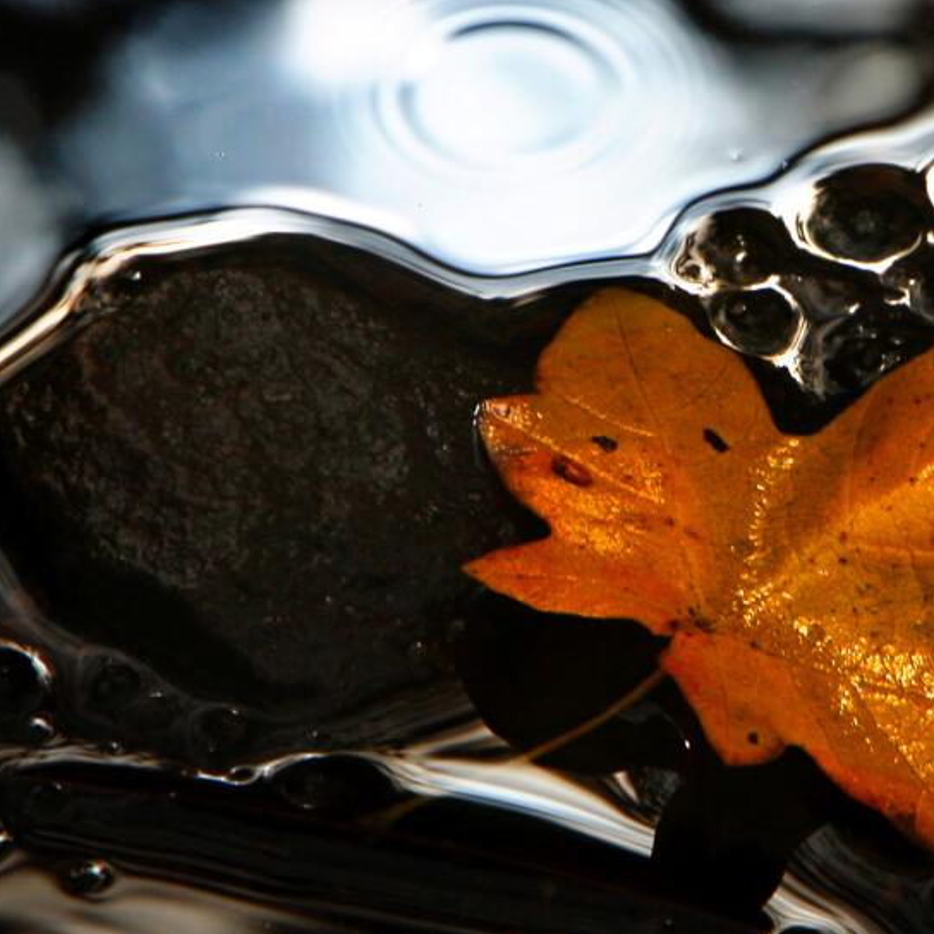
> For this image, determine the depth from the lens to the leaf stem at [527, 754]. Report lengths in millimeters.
236 mm
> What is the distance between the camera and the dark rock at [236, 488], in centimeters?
23.9 cm
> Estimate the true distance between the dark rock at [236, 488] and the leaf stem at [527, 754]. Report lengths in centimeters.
3.1 cm
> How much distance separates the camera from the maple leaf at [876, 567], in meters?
0.233 m
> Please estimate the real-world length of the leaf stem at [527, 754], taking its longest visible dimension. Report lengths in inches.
1.0 in
